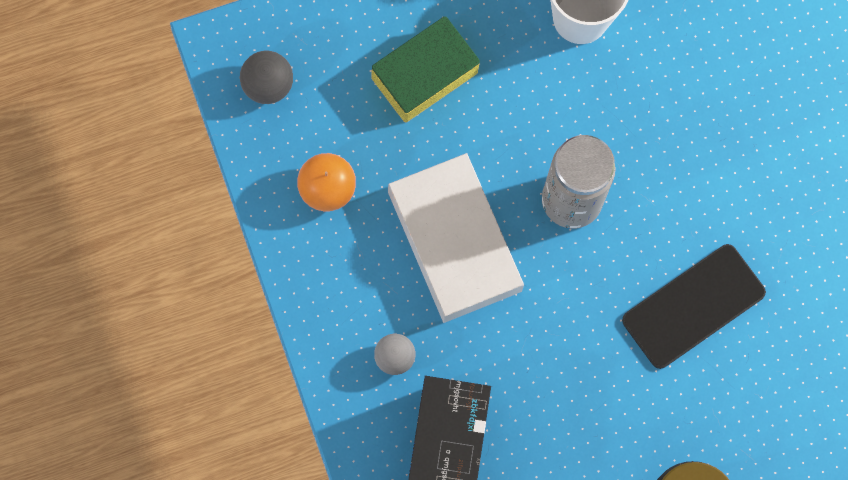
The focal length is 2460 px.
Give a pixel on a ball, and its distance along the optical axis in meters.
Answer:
[266,77], 2.574 meters

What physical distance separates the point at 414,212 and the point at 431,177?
0.042 meters

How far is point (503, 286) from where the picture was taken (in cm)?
254.9

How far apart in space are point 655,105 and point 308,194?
390 millimetres

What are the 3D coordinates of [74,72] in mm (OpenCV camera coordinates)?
(-513, -246, 3602)

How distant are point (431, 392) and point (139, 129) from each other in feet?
4.023

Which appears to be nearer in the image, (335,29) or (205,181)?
(335,29)

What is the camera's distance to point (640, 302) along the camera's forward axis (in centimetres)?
257.9

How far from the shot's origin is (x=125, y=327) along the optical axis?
138.34 inches

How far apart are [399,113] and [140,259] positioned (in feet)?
3.319

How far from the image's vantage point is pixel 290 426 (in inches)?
137.30

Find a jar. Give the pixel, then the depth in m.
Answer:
[578,181], 2.462 m

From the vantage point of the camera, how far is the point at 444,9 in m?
2.656

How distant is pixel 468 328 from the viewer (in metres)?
2.573

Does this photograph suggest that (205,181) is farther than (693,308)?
Yes

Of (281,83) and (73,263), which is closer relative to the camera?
(281,83)

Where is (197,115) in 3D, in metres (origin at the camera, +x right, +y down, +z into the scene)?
(-0.331, -0.182, 3.593)

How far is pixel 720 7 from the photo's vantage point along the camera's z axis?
8.750 ft

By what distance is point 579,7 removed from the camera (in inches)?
104.63
